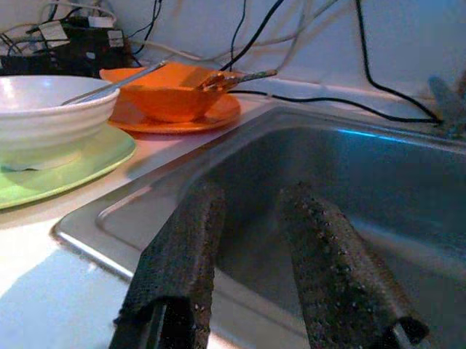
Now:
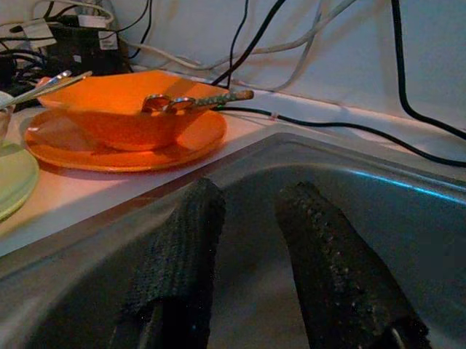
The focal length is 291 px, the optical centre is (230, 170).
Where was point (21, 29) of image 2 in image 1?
[38, 31]
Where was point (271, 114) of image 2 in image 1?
[267, 94]
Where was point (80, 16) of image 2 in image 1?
[90, 17]
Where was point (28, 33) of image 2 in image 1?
[44, 34]
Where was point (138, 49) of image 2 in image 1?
[142, 45]
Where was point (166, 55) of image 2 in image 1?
[171, 50]
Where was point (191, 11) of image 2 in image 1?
[194, 13]
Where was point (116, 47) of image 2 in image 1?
[122, 44]
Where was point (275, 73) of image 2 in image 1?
[269, 61]
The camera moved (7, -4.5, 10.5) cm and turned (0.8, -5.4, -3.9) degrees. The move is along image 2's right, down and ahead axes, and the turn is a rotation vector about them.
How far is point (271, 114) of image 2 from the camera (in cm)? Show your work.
Same point in image 1: (267, 94)
Lens distortion: small
Without the rotation = (267, 94) rotated by (-0.8, 5.4, 3.9) degrees = (300, 101)
Shift in x = 300 - 271 = 29 px
Pixels from centre = 300 - 230 = 70 px
Depth = (focal length × move right - pixels from centre × move ahead) / shift = (291 × 7 - 70 × 10.5) / 29 = (2037 - 735) / 29 = 1302 / 29 = 44.9 cm
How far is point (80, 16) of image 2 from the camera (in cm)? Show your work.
Same point in image 1: (90, 17)
Lens distortion: small
Without the rotation = (90, 17) rotated by (-0.8, 5.4, 3.9) degrees = (133, 20)
Shift in x = 133 - 80 = 53 px
Pixels from centre = 133 - 230 = -97 px
Depth = (focal length × move right - pixels from centre × move ahead) / shift = (291 × 7 - (-97) × 10.5) / 53 = (2037 - (-1018.5)) / 53 = 3055.5 / 53 = 57.7 cm
